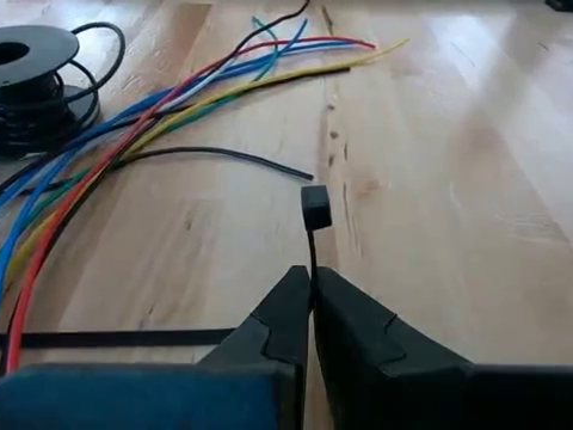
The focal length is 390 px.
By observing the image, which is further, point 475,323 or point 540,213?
point 540,213

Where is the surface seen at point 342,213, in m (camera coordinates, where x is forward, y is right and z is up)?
(0.157, 0.022, 0.001)

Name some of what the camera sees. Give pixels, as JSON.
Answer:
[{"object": "zip tie", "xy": [313, 221]}, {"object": "cables", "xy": [66, 204]}]

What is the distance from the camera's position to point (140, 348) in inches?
4.42

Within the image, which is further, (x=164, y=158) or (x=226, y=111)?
(x=226, y=111)

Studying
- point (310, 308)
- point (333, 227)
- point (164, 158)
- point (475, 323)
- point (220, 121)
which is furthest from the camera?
point (220, 121)

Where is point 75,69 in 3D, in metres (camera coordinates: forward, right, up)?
(0.236, -0.132, 0.091)

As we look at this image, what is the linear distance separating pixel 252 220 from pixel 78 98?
10.8 cm

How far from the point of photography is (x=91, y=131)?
183 millimetres

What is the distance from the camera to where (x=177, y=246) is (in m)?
0.141

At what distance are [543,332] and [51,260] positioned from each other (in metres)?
0.166

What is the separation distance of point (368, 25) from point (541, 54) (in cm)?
12.5

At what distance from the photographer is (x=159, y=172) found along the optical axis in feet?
0.556

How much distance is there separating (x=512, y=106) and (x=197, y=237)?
0.195 metres

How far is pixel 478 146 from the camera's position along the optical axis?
0.195 metres

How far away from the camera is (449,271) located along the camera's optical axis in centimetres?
13.9

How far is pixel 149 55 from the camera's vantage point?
0.839ft

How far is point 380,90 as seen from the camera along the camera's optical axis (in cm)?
23.3
